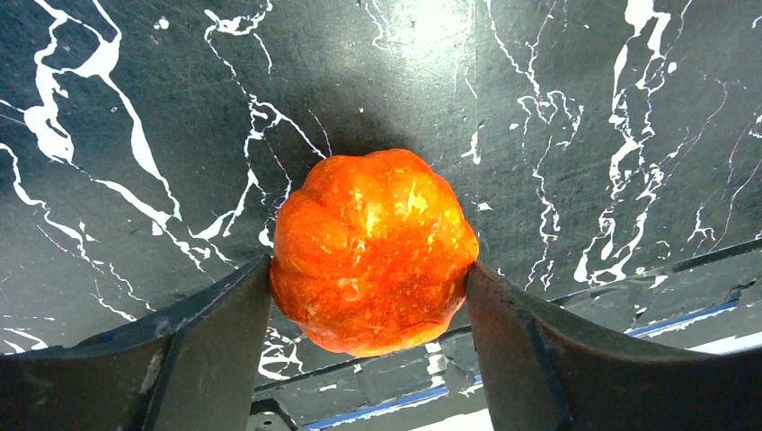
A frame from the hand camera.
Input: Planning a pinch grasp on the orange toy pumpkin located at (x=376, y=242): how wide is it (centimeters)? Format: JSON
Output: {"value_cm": 7.2}
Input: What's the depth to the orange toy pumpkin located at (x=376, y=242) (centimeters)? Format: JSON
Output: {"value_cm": 12.2}
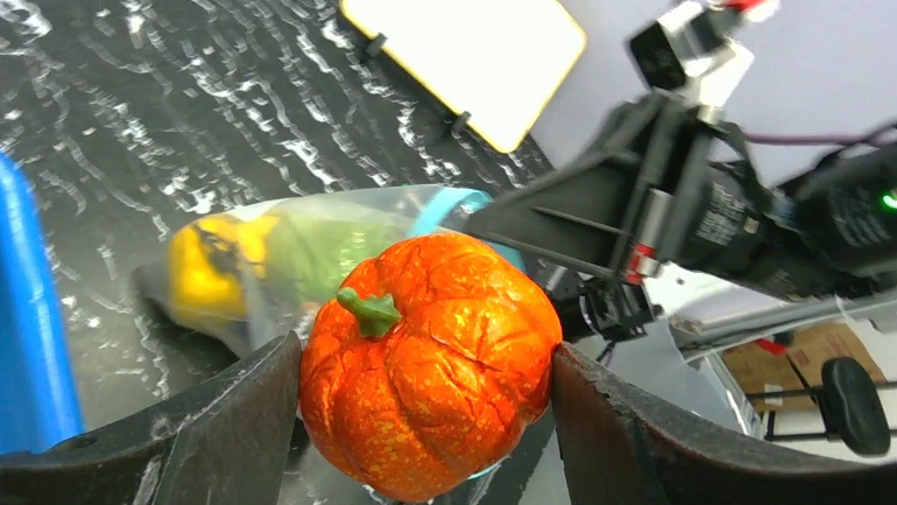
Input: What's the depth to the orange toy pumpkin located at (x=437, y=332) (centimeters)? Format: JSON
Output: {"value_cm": 12.2}
